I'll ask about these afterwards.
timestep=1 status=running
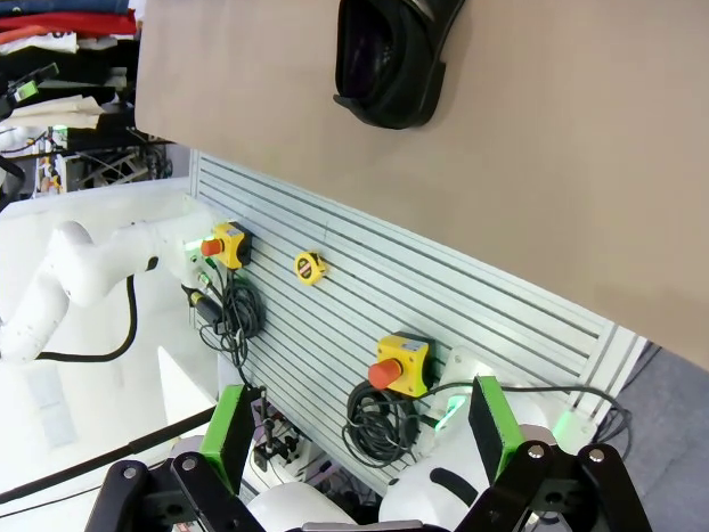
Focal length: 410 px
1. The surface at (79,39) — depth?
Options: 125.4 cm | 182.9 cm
125.4 cm
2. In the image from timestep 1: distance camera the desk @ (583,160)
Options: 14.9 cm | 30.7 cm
30.7 cm
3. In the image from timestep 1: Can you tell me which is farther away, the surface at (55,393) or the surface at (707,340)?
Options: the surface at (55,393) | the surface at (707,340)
the surface at (55,393)
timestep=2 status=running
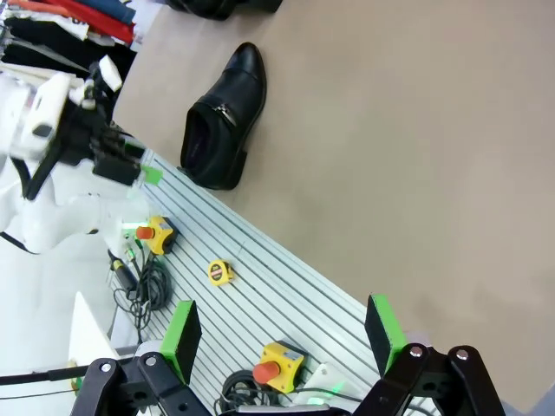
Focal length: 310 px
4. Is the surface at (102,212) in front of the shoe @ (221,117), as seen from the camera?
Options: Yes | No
No
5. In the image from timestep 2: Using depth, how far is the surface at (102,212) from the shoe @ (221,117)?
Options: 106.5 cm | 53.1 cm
53.1 cm
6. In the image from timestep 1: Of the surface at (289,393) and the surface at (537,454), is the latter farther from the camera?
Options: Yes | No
No
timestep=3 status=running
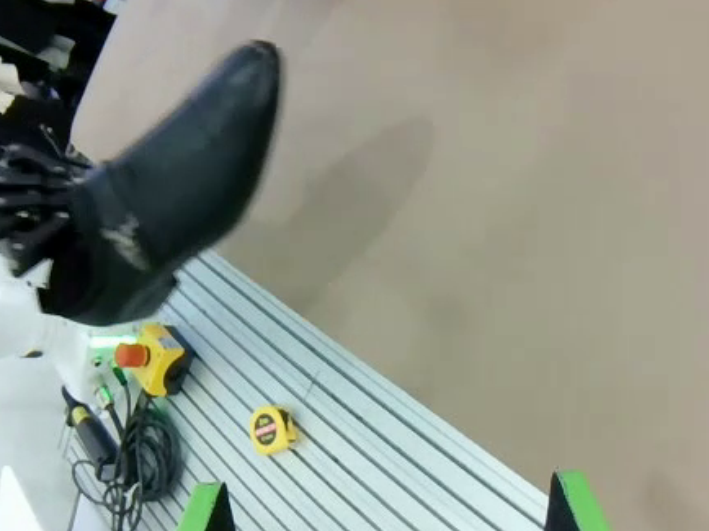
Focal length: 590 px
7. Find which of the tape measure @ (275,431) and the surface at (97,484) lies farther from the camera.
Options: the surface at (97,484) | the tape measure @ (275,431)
the surface at (97,484)
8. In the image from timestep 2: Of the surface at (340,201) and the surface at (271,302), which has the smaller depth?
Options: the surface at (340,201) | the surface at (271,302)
the surface at (340,201)
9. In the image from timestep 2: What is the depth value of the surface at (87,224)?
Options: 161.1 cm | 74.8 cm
74.8 cm
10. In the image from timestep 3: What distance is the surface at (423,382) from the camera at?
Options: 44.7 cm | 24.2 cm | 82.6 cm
44.7 cm
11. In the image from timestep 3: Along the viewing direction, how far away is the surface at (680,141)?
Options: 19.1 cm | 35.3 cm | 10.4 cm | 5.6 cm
35.3 cm
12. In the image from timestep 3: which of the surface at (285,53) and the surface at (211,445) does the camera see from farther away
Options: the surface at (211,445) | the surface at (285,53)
the surface at (211,445)
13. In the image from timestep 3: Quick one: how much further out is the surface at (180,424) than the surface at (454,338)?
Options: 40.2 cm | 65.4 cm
40.2 cm
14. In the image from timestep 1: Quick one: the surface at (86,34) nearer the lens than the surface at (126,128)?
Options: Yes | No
Yes
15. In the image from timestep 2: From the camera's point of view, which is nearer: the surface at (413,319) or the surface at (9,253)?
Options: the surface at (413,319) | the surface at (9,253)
the surface at (413,319)
